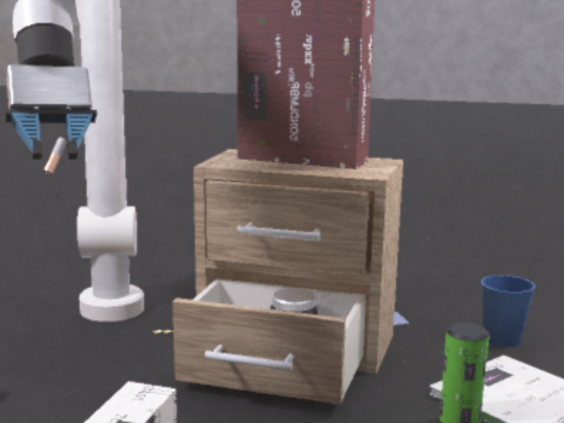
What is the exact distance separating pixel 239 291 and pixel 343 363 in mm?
248

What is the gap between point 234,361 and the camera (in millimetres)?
1075

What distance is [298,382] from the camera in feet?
3.595

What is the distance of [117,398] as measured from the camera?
0.977 m

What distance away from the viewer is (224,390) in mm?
1157

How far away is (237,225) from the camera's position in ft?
3.973

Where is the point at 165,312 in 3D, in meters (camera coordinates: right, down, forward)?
(-0.206, 0.179, 1.446)

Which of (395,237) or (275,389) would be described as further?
(395,237)

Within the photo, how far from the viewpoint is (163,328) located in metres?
1.377

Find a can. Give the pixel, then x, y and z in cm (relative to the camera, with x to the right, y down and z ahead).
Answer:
[463,376], at (23.0, 20.9, 103.2)

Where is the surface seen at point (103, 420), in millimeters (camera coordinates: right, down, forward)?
(-204, 239, 923)

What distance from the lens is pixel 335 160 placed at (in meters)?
1.225

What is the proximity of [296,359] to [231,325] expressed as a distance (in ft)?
0.328

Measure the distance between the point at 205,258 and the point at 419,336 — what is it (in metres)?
0.385

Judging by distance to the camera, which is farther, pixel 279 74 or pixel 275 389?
pixel 279 74

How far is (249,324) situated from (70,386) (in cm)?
28.8

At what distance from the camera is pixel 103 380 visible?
118.2 cm

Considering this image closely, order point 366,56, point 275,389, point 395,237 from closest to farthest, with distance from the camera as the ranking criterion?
point 275,389 → point 366,56 → point 395,237
